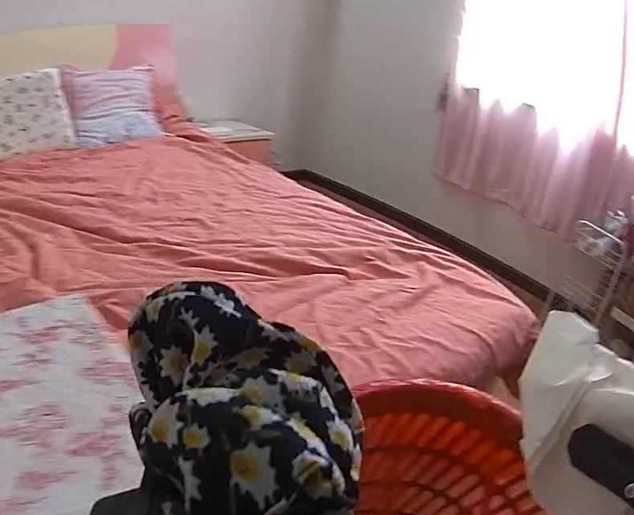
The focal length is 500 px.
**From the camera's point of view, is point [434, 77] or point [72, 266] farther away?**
point [434, 77]

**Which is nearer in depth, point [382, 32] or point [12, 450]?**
point [12, 450]

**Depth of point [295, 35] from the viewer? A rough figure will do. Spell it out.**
two hundred eighty-six centimetres

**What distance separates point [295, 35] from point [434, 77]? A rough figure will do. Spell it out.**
ninety centimetres

